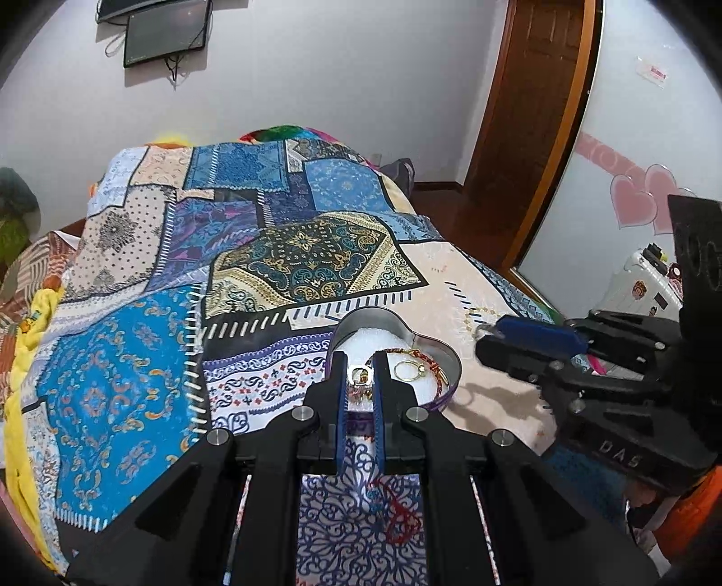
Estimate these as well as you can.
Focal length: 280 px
**Which one is deeper in the image, point x=437, y=260 or point x=540, y=159? Reply in plain English.**
Of the two, point x=540, y=159 and point x=437, y=260, the farther is point x=540, y=159.

**How far away does point x=279, y=116 sit from the point where this was shot in meters? Reply in plain English.**
Relative to the camera, point x=279, y=116 sits at a depth of 1.179 metres.

**What's the z-distance of point x=542, y=233 from the camera in meters? Reply in plain English.**
Looking through the camera, point x=542, y=233 is about 1.045 metres away.

**Find the distance between point x=312, y=91 and the camera. Answer in meters. Reply in plain English.**
Point x=312, y=91 appears at a camera distance of 1.157 metres.

